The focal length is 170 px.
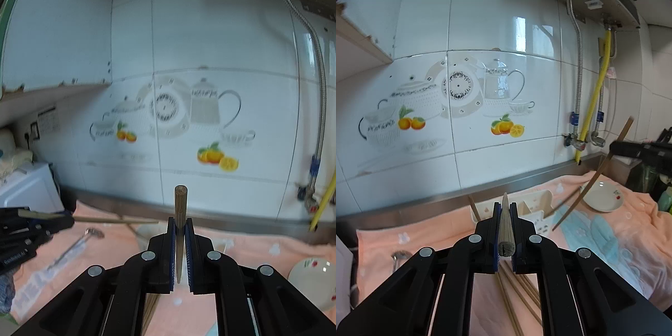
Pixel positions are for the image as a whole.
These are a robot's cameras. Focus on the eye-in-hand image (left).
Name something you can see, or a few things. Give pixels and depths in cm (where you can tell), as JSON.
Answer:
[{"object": "metal ladle", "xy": [93, 232], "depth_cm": 50.5}, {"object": "small plate", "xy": [316, 282]}]

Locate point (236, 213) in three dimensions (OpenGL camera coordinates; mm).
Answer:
(181, -120, -421)

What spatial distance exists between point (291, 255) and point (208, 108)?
45.5 centimetres

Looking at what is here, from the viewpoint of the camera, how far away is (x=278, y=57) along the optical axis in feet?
0.806

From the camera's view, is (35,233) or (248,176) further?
(248,176)

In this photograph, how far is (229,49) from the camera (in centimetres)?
28.0

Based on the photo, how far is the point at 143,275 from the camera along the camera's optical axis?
0.209ft

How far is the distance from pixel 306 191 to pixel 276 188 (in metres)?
0.078

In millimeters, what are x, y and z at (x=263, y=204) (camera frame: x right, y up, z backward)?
(243, -91, -384)

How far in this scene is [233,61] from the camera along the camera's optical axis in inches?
11.35

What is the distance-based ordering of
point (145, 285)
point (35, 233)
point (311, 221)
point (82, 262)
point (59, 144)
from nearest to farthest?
point (145, 285)
point (35, 233)
point (311, 221)
point (82, 262)
point (59, 144)

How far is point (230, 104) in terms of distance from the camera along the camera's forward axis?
0.328 meters

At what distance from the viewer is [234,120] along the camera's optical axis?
339mm

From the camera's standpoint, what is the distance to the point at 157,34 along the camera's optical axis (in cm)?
31.5

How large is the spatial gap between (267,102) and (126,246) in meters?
0.538

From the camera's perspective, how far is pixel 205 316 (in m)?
0.262

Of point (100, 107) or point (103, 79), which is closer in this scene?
point (103, 79)

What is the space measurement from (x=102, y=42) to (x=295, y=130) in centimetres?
50.8
